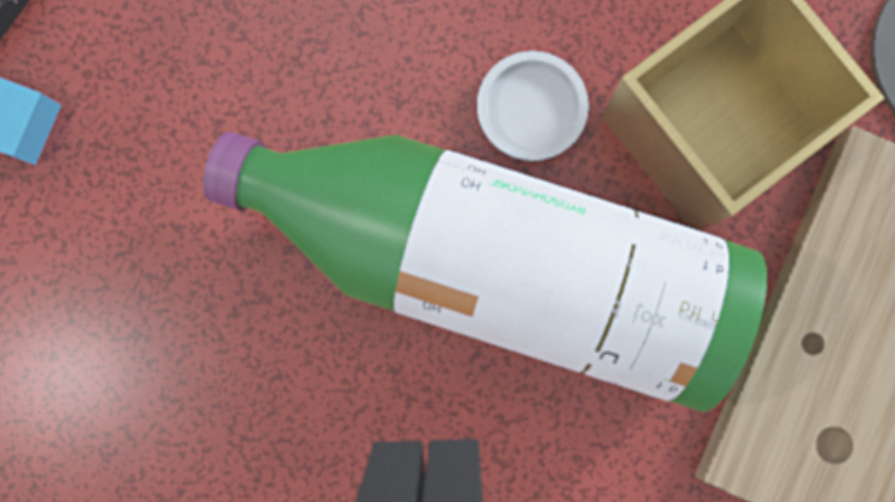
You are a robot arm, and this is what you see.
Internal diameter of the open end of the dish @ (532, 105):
4.2 cm
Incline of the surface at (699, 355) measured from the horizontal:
27 deg
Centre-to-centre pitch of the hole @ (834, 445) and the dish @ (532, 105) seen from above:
20.0 cm
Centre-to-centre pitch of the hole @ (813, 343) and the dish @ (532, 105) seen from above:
16.3 cm
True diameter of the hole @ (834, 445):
1.6 cm
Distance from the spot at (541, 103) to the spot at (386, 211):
11.1 cm
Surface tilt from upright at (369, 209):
86 deg
